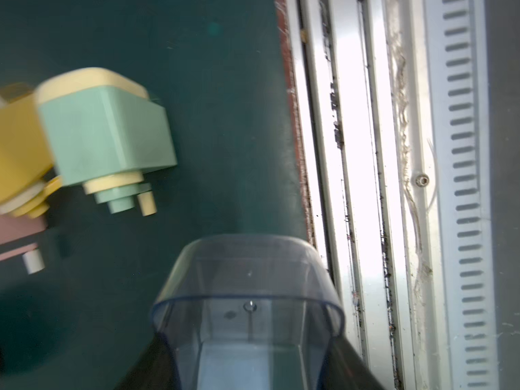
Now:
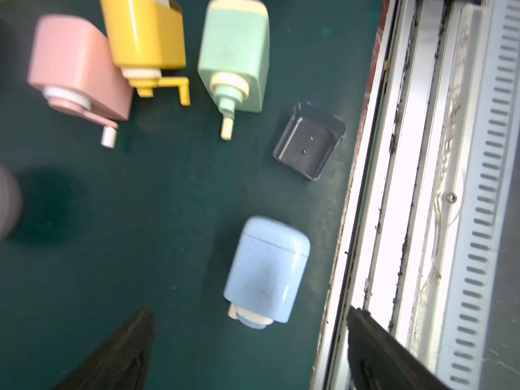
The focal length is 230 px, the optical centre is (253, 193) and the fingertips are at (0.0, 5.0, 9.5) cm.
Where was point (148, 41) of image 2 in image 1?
out of view
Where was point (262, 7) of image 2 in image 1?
[98, 74]
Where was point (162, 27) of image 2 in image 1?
[8, 135]
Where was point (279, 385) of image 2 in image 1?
out of view
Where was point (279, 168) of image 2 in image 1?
[225, 218]
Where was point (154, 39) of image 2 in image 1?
[2, 163]
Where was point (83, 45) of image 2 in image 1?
out of view
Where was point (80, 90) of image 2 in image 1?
out of view
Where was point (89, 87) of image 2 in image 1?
out of view
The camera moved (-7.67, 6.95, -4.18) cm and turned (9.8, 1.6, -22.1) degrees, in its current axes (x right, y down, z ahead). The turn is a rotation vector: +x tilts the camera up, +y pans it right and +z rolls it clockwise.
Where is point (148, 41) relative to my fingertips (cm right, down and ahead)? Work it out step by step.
In image 1: out of view, so can't triangulate
Estimated depth ≈ 20.5 cm
Right of the camera ≈ -9.4 cm
Down from the camera ≈ -12.7 cm
Offset = (right, down, depth) - fingertips = (-9.4, -12.7, 20.5) - (0.0, 5.0, 9.5) = (-9.4, -17.7, 11.0) cm
Would the fingertips close on that exact spot? no
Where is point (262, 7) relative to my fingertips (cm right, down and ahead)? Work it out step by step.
In image 1: (98, 74)
Lens distortion: small
With the camera's turn undone = (98, 74) rotated by (-9.8, -1.6, 22.1) degrees = (148, 72)
Shift in x = 148 - 262 = -114 px
Pixels from centre = 148 - 253 = -105 px
Depth = (focal length * move right - pixels from centre * move ahead) / shift = (230 * (-7.67) - (-105) * (-4.18)) / (-114) = (-1764.1 - 438.9) / (-114) = -2203 / (-114) = 19.3 cm
Right of the camera ≈ 0.8 cm
Down from the camera ≈ -14.6 cm
Offset = (right, down, depth) - fingertips = (0.8, -14.6, 19.3) - (0.0, 5.0, 9.5) = (0.8, -19.6, 9.8) cm
Would the fingertips close on that exact spot? no
